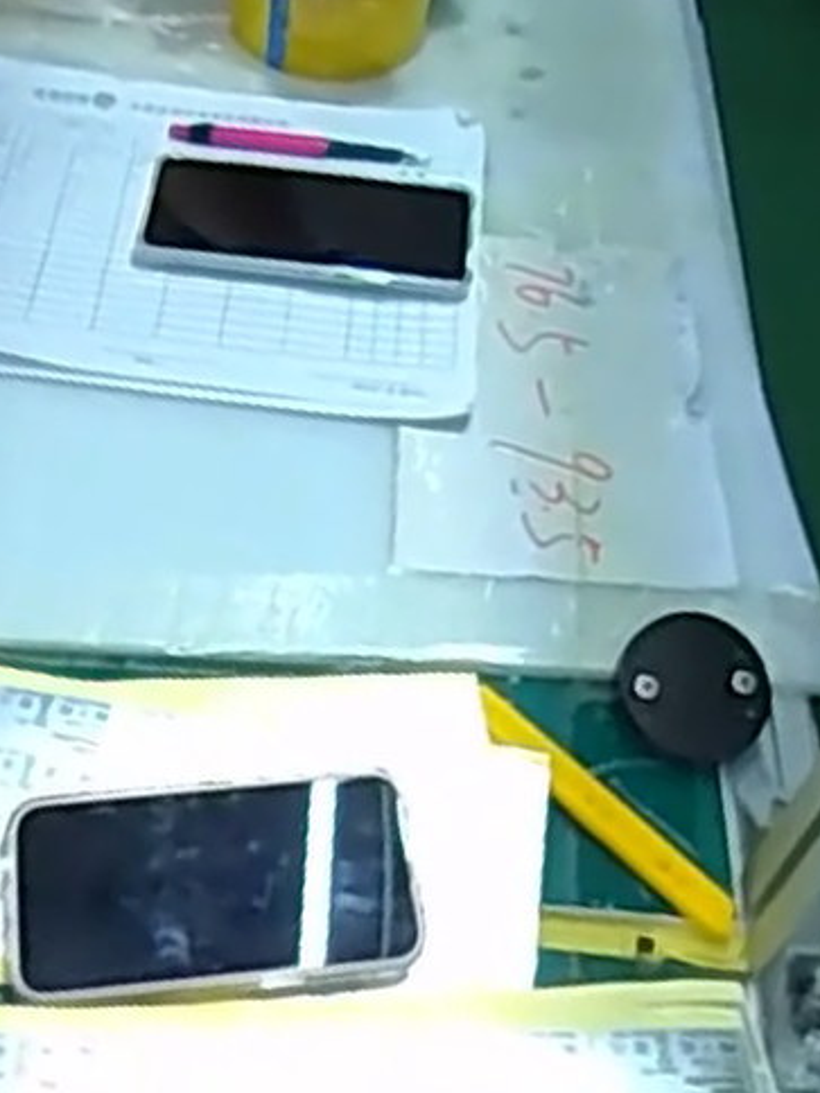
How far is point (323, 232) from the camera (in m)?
0.824
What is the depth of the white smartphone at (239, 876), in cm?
60.8
